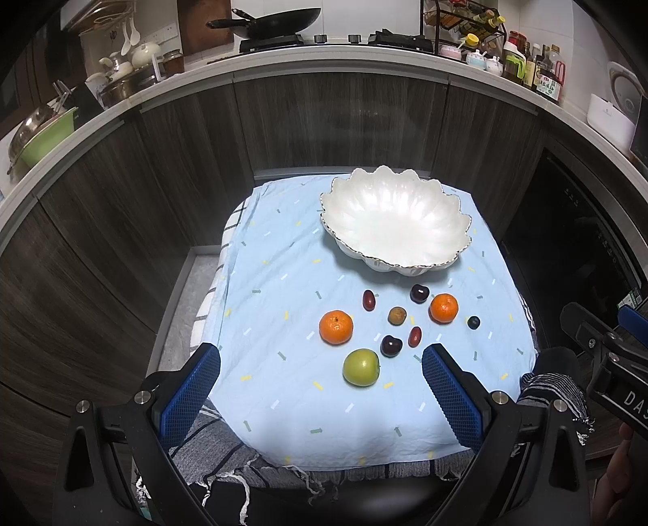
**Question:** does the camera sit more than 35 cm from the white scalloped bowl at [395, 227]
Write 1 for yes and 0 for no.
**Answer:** 1

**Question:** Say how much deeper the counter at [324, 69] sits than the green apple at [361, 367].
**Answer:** about 19.3 cm

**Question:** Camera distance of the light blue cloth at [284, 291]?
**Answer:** about 40.2 cm

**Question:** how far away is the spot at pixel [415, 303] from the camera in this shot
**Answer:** about 38.1 cm

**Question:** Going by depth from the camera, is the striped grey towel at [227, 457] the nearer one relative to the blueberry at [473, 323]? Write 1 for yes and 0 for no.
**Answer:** 1

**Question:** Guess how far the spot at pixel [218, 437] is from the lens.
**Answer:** about 25.4 cm

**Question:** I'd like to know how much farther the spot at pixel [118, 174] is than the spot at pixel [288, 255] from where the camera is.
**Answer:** about 8.0 cm

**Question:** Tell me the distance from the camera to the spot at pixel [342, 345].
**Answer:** about 34.4 cm

